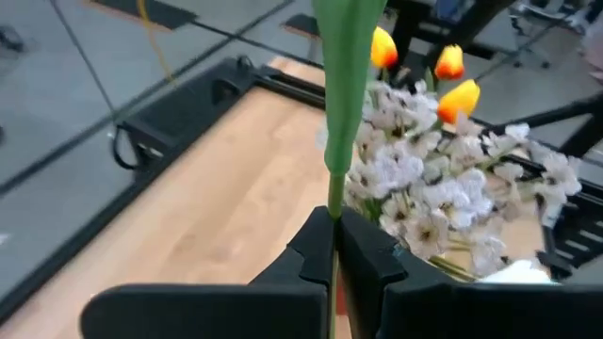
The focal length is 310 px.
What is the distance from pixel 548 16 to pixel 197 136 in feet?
14.73

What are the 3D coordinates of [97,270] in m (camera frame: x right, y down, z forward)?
(-0.308, 0.146, 0.451)

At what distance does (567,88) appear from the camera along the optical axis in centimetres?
304.2

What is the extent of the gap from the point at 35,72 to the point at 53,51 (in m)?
0.34

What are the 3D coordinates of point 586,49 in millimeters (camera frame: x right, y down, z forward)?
(3329, -1454, 3569)

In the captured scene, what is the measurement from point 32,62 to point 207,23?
1605 mm

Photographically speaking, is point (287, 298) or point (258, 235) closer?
point (287, 298)

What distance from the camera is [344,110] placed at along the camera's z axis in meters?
0.08

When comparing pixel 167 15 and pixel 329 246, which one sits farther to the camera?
pixel 167 15

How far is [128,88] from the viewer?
2328 millimetres

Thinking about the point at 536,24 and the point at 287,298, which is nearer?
the point at 287,298

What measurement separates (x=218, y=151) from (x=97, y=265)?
0.989 feet

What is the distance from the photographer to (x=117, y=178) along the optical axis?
1.74 meters

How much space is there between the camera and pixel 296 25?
341.7cm

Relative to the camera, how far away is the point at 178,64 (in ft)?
8.72

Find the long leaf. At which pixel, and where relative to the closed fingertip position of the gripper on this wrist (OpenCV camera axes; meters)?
(344, 85), offset (0.000, -0.041, -0.031)

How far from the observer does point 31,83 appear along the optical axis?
87.15 inches

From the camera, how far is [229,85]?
2.576ft
